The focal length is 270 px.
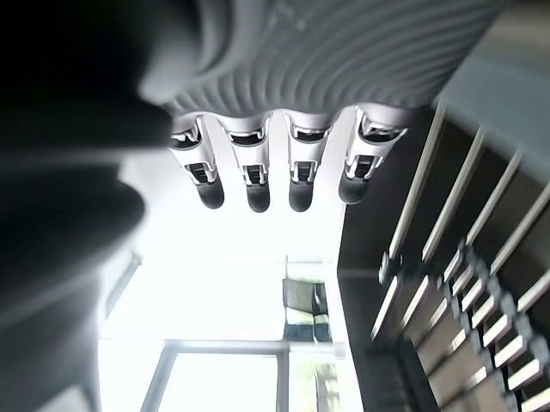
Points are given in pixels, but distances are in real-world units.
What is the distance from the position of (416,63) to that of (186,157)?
105mm

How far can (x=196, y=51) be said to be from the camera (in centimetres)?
5.2

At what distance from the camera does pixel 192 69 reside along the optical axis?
0.056 meters

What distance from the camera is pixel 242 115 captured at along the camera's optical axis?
7.4cm

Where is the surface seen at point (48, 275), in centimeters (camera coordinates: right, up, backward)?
(-4.1, -1.1, -5.2)

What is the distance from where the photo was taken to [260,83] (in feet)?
0.202

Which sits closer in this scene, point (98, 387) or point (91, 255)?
point (91, 255)

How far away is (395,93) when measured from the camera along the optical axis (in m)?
0.068

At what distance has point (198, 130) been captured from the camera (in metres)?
0.120

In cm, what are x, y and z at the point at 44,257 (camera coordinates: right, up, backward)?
(-4.0, -0.7, -5.0)

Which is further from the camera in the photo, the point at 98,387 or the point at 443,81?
the point at 98,387

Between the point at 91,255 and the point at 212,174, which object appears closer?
the point at 91,255

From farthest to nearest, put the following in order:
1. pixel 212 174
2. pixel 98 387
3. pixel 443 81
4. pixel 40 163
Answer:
pixel 212 174, pixel 98 387, pixel 443 81, pixel 40 163

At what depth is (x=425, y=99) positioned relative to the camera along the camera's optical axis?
0.232 ft

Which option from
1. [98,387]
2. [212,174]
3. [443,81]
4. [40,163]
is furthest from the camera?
[212,174]

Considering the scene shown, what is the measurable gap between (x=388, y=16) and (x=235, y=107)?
0.037 metres

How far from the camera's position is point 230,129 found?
0.316 feet

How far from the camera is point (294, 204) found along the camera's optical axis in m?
0.188

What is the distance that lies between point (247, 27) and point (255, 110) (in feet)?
0.077

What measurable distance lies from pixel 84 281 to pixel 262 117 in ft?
0.219

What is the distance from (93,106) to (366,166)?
0.119m

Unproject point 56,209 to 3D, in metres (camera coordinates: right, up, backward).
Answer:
(-0.038, 0.002, -0.051)

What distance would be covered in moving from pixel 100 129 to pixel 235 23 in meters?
0.032
